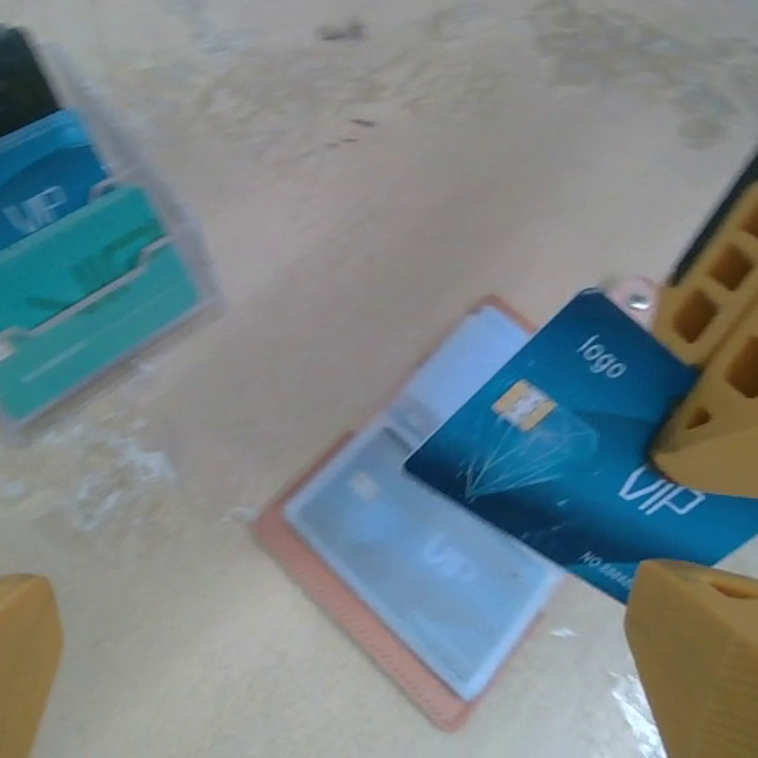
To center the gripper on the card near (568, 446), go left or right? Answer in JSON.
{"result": "right"}
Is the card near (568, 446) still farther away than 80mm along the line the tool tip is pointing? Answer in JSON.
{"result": false}
